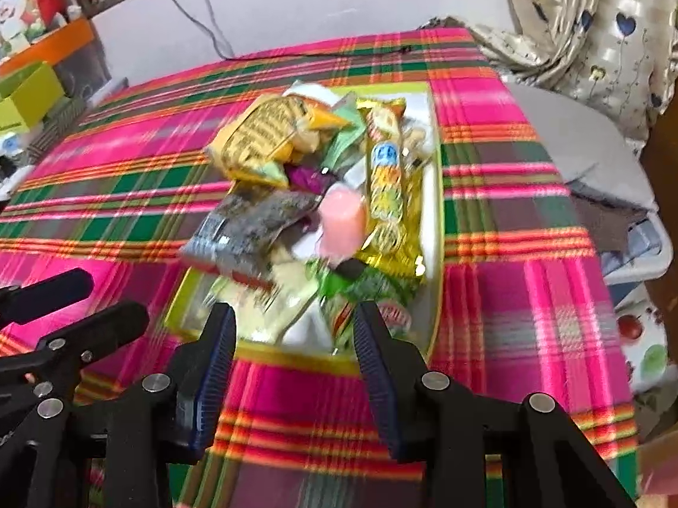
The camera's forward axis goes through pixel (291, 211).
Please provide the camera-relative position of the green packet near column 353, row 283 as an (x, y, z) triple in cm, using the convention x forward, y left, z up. (17.8, -3.1, -3.3)
